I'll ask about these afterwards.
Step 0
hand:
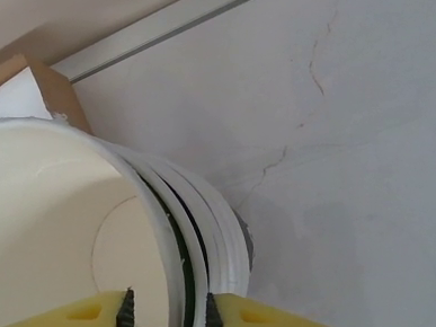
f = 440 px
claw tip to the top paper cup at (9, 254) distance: 0.08 m.
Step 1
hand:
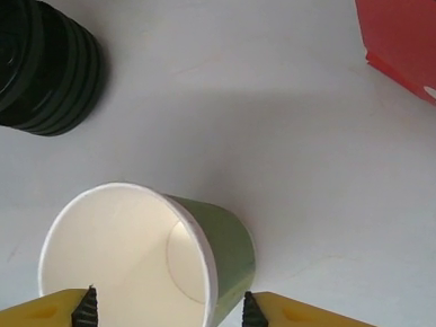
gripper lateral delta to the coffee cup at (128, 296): Left: 0.02 m.
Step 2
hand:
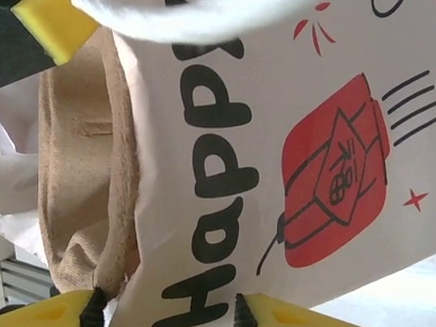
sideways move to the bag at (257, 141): Right: 0.02 m.
